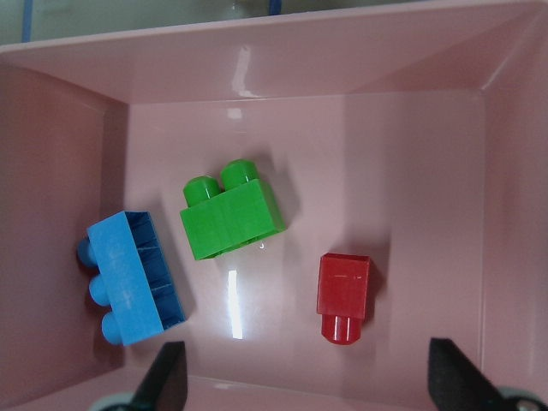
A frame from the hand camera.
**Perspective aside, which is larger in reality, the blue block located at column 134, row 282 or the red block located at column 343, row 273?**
The blue block

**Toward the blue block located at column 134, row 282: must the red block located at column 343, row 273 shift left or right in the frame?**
Left

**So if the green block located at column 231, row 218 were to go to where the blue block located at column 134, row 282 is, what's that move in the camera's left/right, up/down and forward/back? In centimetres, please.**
Left by 7 cm, down by 5 cm, forward by 2 cm

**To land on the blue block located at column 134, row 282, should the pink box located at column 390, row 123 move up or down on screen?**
Down

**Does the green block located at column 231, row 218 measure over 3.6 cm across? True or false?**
True

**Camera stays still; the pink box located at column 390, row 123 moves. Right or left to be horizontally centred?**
Left

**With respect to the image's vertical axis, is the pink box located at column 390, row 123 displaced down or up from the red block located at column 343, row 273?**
Up

